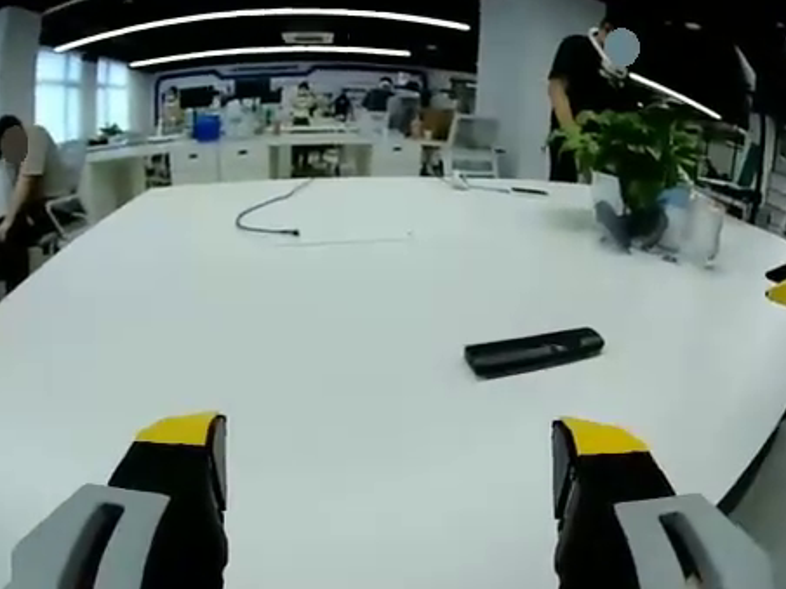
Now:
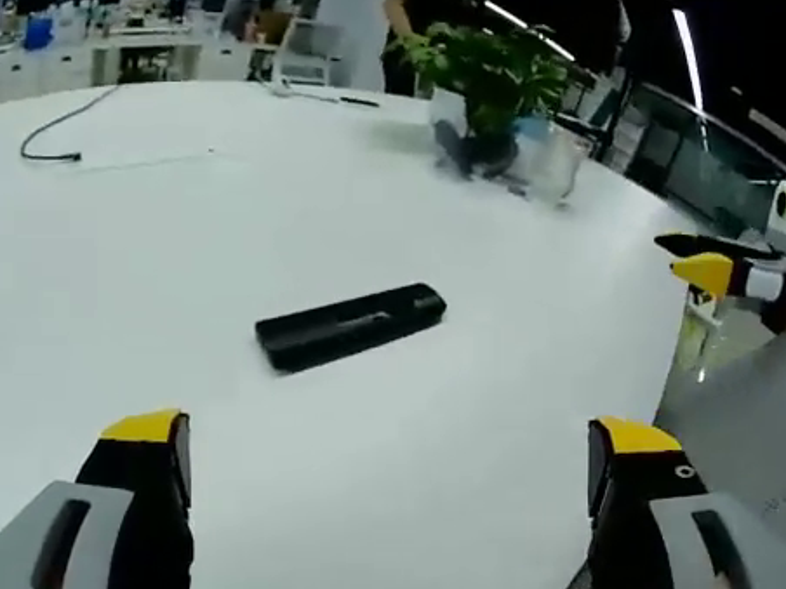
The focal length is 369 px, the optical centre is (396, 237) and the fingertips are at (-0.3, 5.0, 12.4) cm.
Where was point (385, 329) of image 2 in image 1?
[558, 356]
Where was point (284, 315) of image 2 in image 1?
[484, 343]
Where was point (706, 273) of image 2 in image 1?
out of view
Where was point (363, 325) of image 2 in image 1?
[542, 353]
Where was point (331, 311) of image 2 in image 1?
[519, 342]
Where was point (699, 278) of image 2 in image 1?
out of view
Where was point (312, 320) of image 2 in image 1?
[504, 347]
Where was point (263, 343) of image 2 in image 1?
[470, 359]
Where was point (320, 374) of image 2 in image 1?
[508, 384]
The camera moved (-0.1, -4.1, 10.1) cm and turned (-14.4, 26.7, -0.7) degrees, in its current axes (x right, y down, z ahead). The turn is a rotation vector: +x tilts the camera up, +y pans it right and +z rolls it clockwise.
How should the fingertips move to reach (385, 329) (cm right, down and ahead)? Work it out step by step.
In image 1: (558, 356)
Lens distortion: too large to triangulate
Depth ≈ 26.4 cm
Right of the camera = (x − centre x) × depth / focal length = (385 − 396) × 26.4 / 369 = -0.8 cm
Down from the camera = (y − centre y) × depth / focal length = (329 − 237) × 26.4 / 369 = 6.6 cm
Offset = (right, down, depth) − fingertips = (-0.8, 6.6, 26.4) − (-0.3, 5.0, 12.4) = (-0.5, 1.6, 14.0) cm
Would the fingertips close on that exact spot? no
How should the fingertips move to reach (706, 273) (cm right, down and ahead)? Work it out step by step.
In image 1: out of view, so can't triangulate
Depth ≈ 19.5 cm
Right of the camera ≈ 22.4 cm
Down from the camera ≈ 2.6 cm
Offset = (right, down, depth) − fingertips = (22.4, 2.6, 19.5) − (-0.3, 5.0, 12.4) = (22.7, -2.4, 7.1) cm
Would the fingertips close on that exact spot? no
